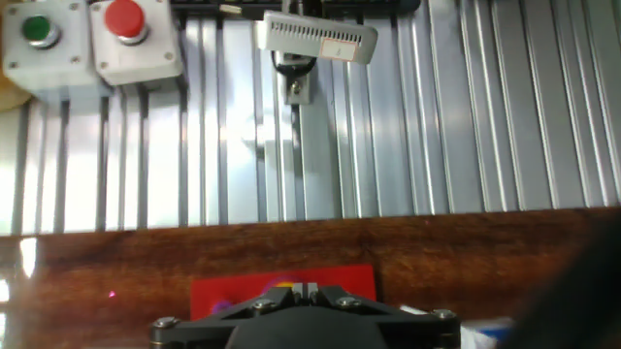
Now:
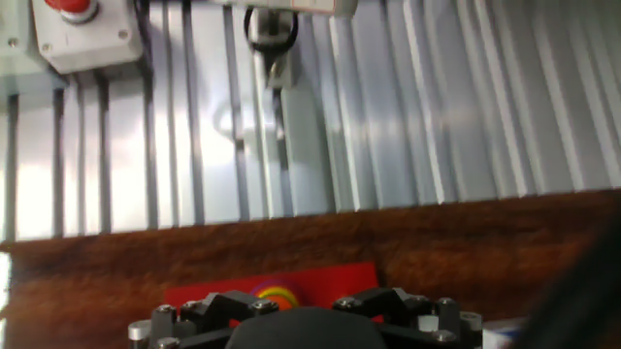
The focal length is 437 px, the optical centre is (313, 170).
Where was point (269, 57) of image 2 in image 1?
[290, 78]
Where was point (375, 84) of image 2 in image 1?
[383, 104]
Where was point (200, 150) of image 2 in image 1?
[226, 156]
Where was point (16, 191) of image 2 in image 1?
[66, 186]
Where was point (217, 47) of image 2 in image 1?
[244, 64]
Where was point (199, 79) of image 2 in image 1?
[227, 93]
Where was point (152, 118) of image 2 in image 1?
[186, 127]
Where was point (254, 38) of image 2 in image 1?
[279, 61]
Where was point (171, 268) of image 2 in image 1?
[198, 259]
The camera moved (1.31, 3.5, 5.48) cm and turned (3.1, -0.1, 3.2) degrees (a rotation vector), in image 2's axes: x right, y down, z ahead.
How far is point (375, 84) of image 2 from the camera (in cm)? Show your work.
Same point in image 1: (383, 104)
Lens distortion: small
Corrected for the turn = (383, 104) rotated by (-3.1, 0.1, -3.2) degrees = (380, 124)
Disparity in y = 124 − 84 = 40 px
Pixels from centre = 124 − 170 = -46 px
Depth = (focal length × move down − pixels from centre × move ahead) ÷ disparity = (437 × 3.5 − (-46) × 5.48) ÷ 40 = (1529.5 − (-252.08)) ÷ 40 = 1781.58 ÷ 40 = 44.5 cm
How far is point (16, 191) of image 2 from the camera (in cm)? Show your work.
Same point in image 1: (66, 186)
Lens distortion: small
Corrected for the turn = (66, 186) rotated by (-3.1, 0.1, -3.2) degrees = (68, 224)
Disparity in x = 68 − 16 = 52 px
Pixels from centre = 68 − 313 = -245 px
Depth = (focal length × move right − pixels from centre × move ahead) ÷ disparity = (437 × 1.31 − (-245) × 5.48) ÷ 52 = (572.47 − (-1342.6)) ÷ 52 = 1915.07 ÷ 52 = 36.8 cm
